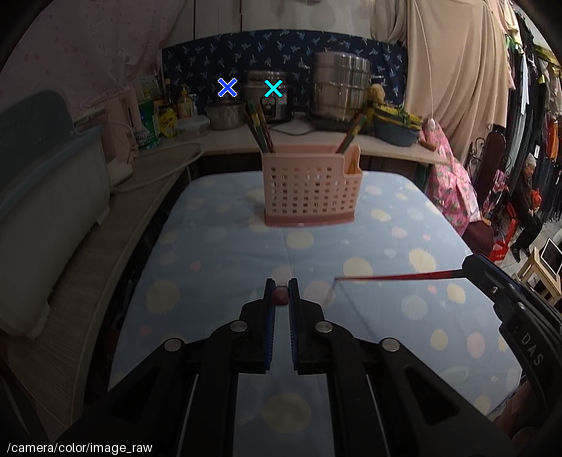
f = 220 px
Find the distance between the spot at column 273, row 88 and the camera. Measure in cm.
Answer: 81.2
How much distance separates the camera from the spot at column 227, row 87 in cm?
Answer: 102.7
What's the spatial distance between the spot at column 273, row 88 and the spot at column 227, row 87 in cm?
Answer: 40.2
